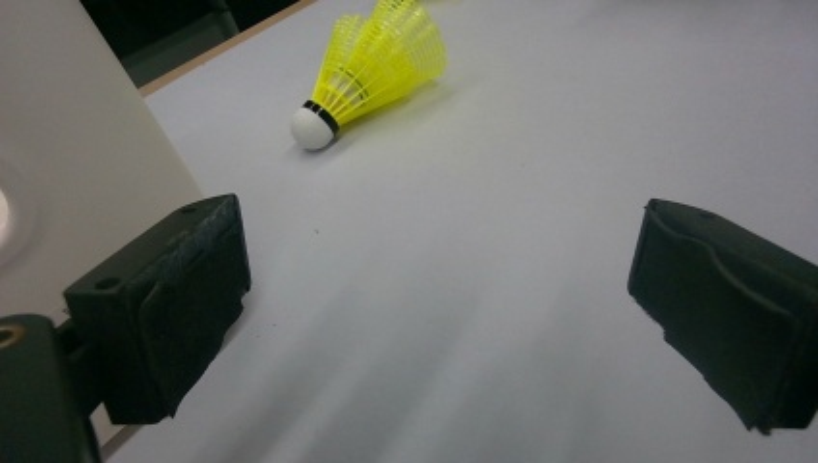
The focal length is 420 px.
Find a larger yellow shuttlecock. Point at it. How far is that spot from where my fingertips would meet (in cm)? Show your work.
Where the fingertips would meet: at (446, 239), depth ≈ 11.2 cm
Larger yellow shuttlecock: at (377, 62), depth ≈ 26.2 cm
Forward = object depth - fingertip depth = 26.2 - 11.2 = 15.0 cm
Right of the fingertips ≈ -3.0 cm
Down from the fingertips ≈ -10.8 cm
Total distance = √(forward² + right² + down²) = √(15.0² + (-3.0)² + (-10.8)²) = 18.7 cm
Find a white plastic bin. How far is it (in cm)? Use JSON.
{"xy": [66, 145], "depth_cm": 12.0}
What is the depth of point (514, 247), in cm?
18.2
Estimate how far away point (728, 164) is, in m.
0.194
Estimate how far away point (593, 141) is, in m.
0.223
